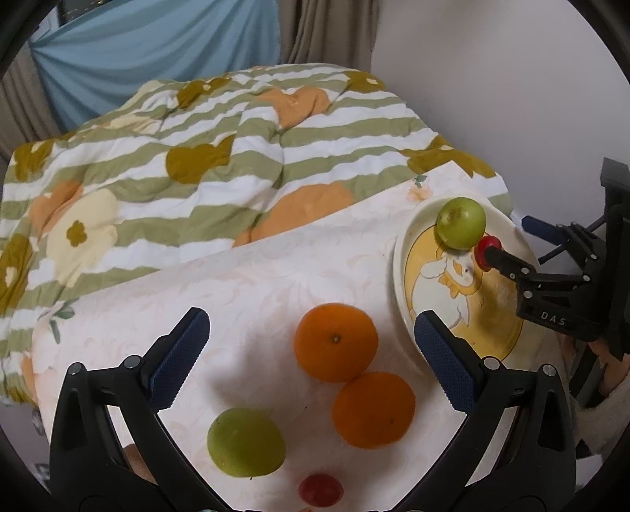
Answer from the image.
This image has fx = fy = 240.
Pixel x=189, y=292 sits 19 cm from the camera.
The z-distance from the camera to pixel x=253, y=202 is 43 cm.
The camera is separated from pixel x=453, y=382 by 7 cm.
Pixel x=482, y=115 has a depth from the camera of 57 cm.
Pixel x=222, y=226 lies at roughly 39 cm from the camera.
